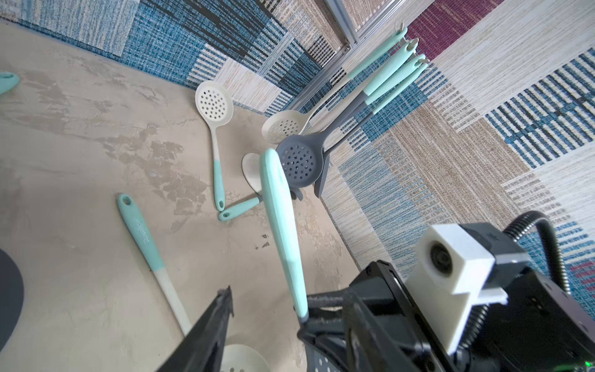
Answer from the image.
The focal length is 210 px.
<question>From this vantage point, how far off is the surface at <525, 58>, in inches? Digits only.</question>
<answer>19.4</answer>
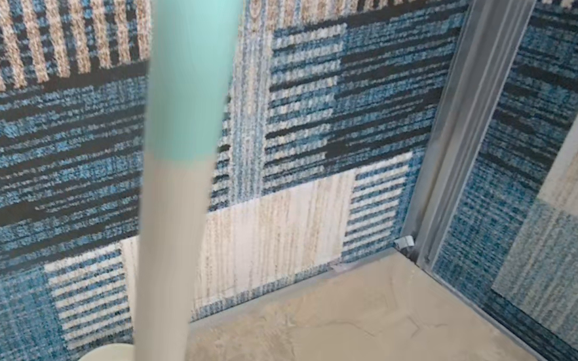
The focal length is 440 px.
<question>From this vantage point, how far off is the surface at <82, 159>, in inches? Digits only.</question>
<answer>12.4</answer>
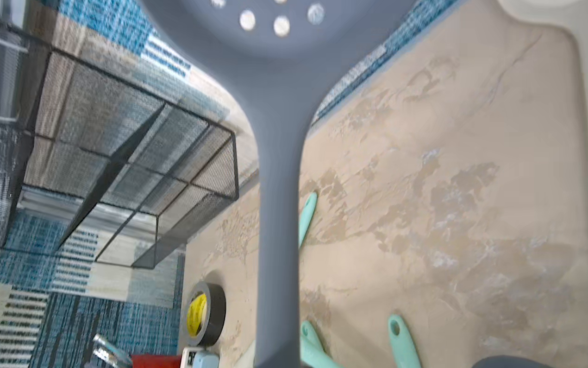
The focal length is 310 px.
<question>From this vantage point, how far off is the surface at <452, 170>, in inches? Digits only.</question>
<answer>12.3</answer>
